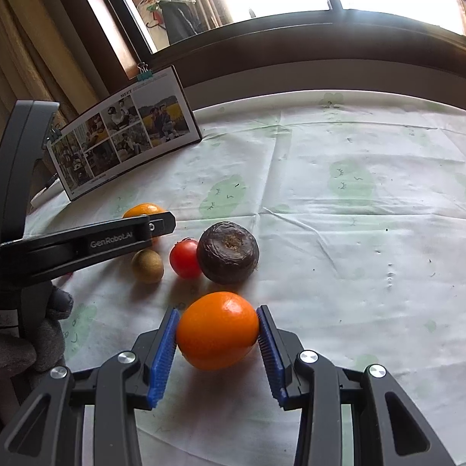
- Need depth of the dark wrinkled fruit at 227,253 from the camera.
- About 14.2 centimetres
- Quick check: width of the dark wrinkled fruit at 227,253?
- About 4.0 centimetres
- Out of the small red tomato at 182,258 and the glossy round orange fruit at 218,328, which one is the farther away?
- The small red tomato
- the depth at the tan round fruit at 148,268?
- About 17.0 centimetres
